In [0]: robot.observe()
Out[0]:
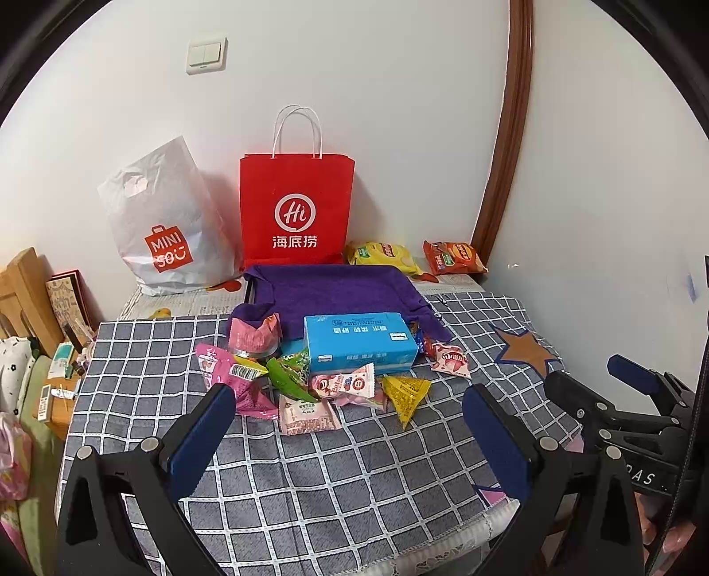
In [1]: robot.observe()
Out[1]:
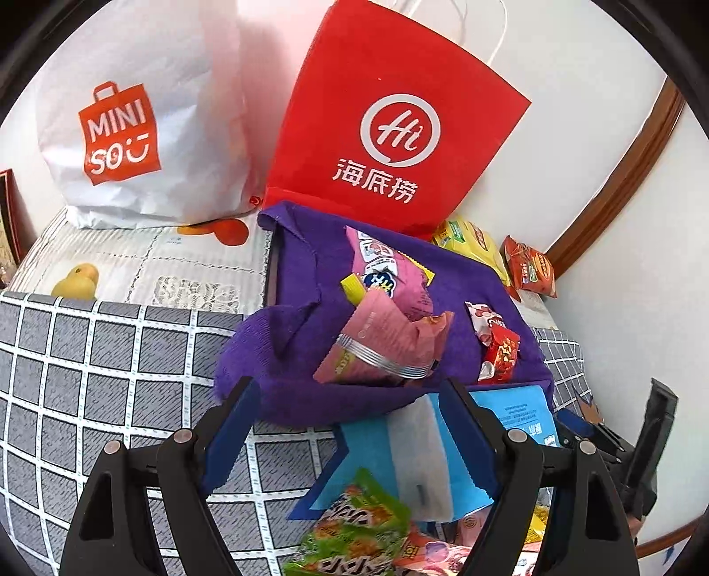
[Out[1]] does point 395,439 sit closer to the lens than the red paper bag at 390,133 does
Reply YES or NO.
YES
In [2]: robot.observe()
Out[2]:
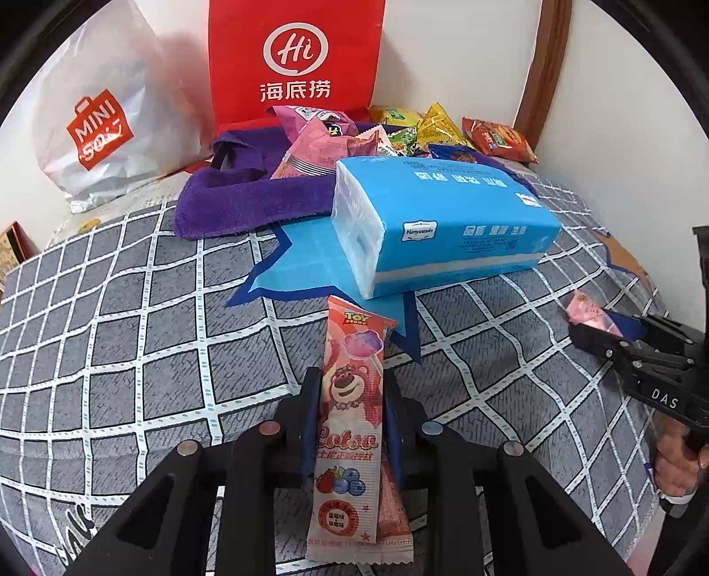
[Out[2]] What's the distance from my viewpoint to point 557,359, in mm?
138
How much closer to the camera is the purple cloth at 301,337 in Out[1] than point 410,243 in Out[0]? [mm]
559
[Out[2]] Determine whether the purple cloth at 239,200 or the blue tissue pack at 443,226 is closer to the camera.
blue tissue pack
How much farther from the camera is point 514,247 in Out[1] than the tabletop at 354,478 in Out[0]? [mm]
239
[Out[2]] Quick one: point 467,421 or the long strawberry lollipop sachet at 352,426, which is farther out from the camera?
point 467,421
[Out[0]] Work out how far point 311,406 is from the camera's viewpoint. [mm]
316
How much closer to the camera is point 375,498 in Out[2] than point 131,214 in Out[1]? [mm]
131
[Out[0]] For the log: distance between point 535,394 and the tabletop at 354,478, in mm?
338
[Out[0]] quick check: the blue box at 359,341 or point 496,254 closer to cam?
blue box at 359,341
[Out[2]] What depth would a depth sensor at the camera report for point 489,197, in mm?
147
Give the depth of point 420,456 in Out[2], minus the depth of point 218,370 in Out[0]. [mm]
-228
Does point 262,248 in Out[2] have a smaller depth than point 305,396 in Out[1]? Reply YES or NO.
NO
